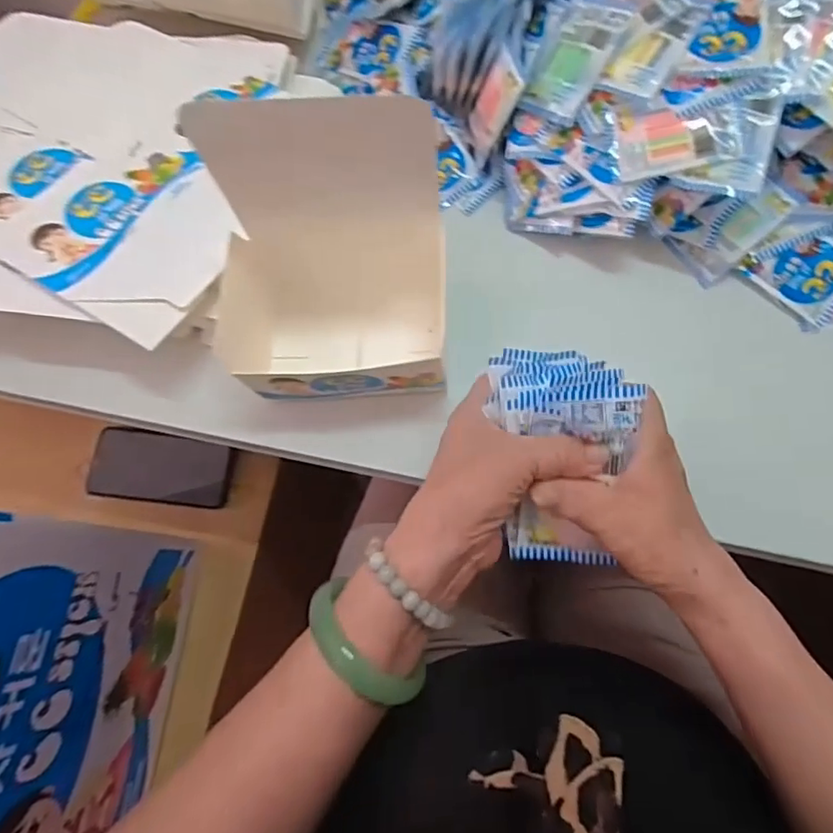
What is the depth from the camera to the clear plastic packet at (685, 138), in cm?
42.6
